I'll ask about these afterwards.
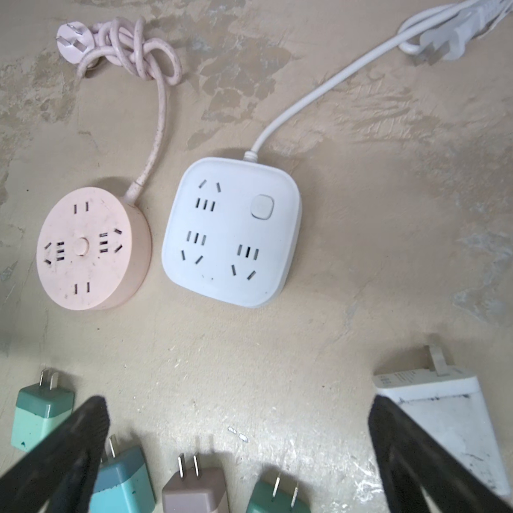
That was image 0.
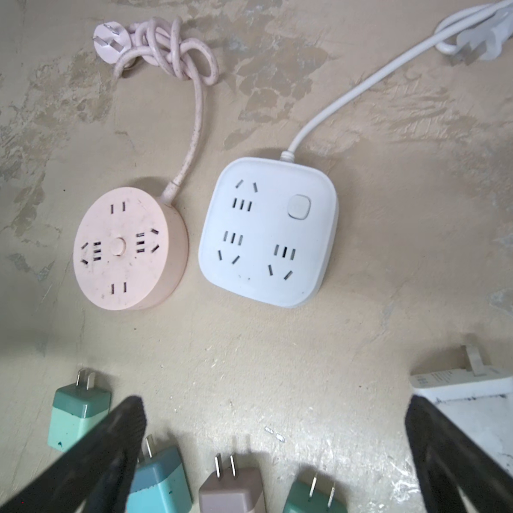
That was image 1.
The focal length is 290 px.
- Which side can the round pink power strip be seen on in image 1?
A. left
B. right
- A. left
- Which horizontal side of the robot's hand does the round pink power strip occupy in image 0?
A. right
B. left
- B. left
